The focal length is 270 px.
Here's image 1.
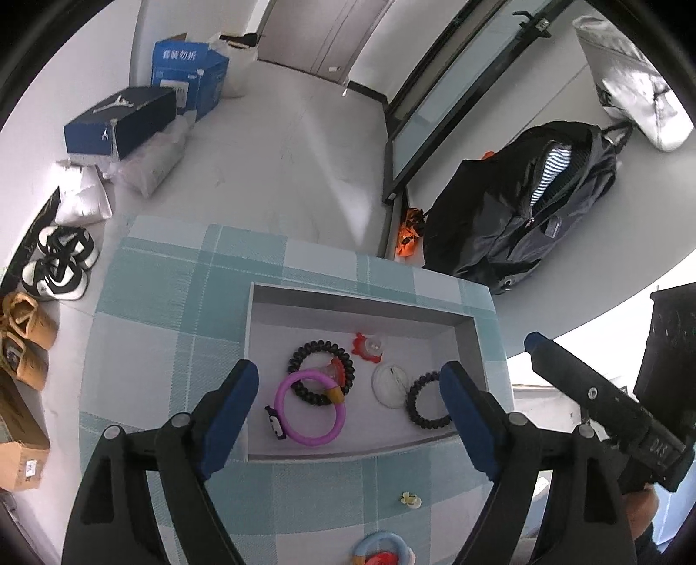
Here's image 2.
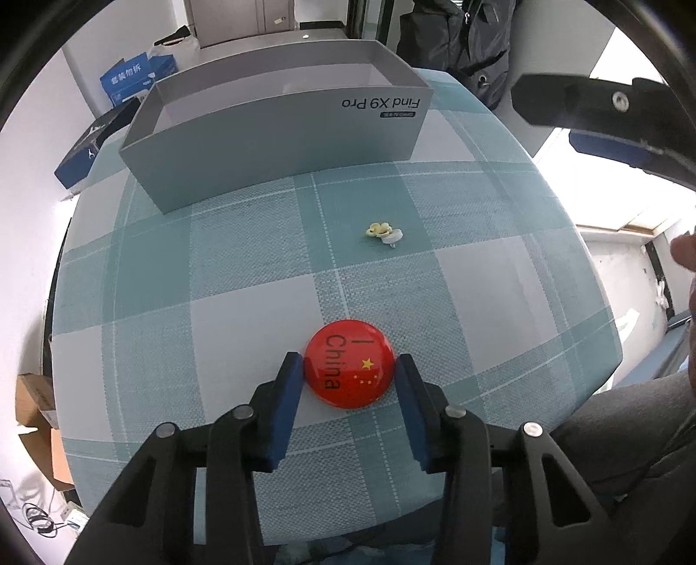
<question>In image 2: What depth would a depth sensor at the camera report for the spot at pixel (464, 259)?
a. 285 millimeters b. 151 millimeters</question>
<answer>b</answer>
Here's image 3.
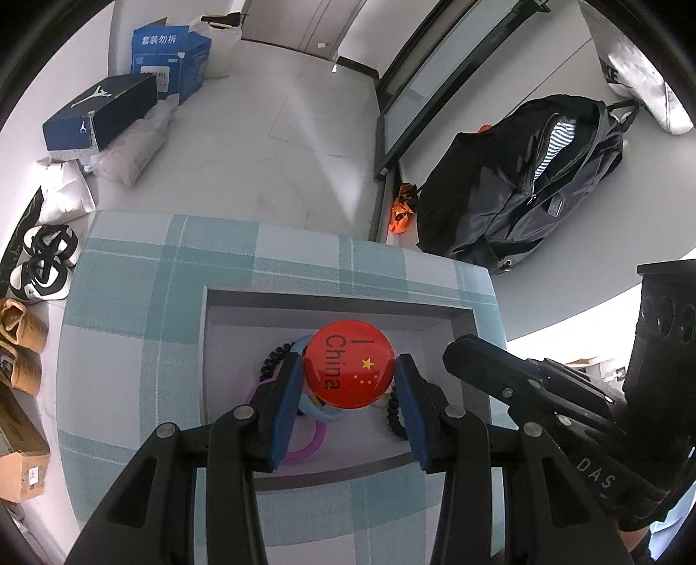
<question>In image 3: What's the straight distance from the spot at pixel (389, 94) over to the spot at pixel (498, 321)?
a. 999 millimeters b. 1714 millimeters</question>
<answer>b</answer>
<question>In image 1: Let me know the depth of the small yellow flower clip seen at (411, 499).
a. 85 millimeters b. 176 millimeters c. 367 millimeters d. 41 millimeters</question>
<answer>b</answer>
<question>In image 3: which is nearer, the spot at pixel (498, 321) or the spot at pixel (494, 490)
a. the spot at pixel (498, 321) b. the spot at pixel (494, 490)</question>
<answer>b</answer>
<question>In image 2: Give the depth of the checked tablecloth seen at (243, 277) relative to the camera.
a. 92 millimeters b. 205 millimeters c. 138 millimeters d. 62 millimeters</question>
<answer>c</answer>
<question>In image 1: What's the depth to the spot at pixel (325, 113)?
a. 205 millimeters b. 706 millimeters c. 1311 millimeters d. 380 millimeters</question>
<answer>c</answer>
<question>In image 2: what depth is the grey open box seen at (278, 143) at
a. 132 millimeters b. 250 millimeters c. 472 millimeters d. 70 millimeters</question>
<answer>a</answer>
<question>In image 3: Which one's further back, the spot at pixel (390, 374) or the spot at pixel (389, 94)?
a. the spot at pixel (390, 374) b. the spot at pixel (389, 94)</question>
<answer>b</answer>
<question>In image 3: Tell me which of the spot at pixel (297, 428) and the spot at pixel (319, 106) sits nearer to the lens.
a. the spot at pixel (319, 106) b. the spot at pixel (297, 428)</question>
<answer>b</answer>
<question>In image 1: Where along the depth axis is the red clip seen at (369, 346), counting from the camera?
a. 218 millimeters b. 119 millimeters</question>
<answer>a</answer>
